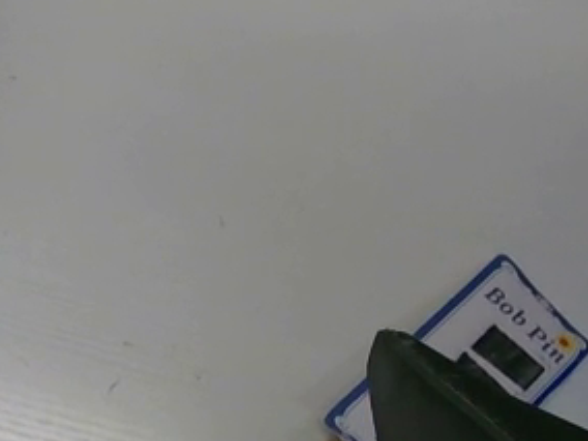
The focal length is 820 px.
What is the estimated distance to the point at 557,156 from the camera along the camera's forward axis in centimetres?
56.9

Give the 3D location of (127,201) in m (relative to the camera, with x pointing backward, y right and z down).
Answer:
(-0.498, -0.104, -0.012)

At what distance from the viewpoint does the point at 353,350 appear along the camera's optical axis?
492 millimetres

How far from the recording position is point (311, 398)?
47.7 cm

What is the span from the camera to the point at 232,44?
553 millimetres

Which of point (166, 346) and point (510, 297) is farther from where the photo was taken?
point (510, 297)

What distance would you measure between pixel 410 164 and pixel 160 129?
164 millimetres

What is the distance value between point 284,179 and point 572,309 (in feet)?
0.643

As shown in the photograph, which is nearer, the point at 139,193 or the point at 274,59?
the point at 139,193

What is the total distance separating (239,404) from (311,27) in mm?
262

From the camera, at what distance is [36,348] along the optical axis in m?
0.454

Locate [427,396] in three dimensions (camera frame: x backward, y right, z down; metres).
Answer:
(-0.120, 0.019, 0.025)

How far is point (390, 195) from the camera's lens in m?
0.534

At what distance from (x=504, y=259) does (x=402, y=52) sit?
0.157 metres

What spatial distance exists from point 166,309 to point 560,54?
33.0 centimetres

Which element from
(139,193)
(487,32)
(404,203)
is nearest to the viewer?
(139,193)

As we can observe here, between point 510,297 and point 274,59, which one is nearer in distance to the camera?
point 510,297

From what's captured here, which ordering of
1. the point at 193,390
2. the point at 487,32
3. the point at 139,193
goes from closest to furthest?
the point at 193,390 → the point at 139,193 → the point at 487,32

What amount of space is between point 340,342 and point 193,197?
12.6cm

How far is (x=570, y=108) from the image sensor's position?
585 mm

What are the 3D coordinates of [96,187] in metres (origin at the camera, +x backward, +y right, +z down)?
(-0.497, -0.123, -0.021)

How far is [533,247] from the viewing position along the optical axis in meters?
0.540

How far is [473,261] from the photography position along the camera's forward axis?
528 mm
